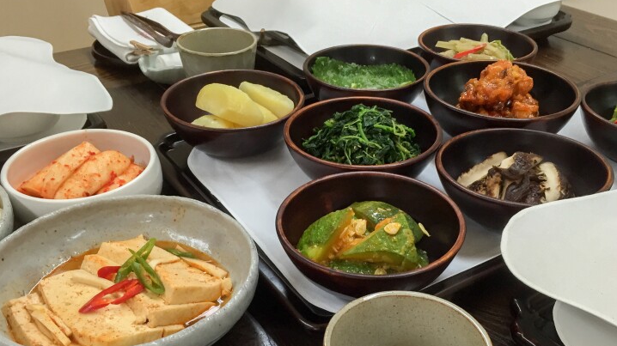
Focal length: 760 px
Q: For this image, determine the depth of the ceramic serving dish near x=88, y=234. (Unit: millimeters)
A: 469 millimeters
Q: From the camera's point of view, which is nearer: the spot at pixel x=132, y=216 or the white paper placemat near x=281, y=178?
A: the spot at pixel x=132, y=216
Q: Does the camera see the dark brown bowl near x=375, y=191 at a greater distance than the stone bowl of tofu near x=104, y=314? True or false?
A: true
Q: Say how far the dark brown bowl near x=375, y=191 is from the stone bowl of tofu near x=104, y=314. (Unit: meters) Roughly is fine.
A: 0.18 meters
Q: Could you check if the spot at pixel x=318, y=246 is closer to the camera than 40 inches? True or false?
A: true
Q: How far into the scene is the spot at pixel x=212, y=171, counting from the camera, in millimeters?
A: 560 millimeters
